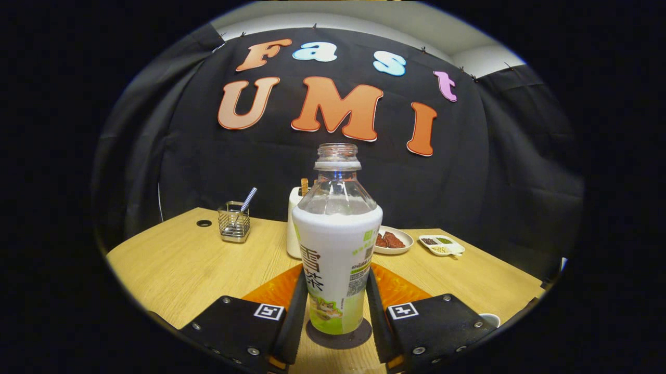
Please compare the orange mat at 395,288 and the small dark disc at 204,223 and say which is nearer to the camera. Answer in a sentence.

The orange mat is in front.

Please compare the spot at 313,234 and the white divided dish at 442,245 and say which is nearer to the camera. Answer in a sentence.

The spot at 313,234 is in front.

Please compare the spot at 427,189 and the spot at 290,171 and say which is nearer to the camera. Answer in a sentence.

The spot at 290,171 is in front.

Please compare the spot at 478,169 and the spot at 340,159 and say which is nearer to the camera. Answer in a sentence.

The spot at 340,159 is in front.

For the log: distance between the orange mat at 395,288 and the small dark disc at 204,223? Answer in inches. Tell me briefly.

approx 20.9 inches

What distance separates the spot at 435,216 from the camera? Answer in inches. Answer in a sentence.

It's 29.7 inches away.

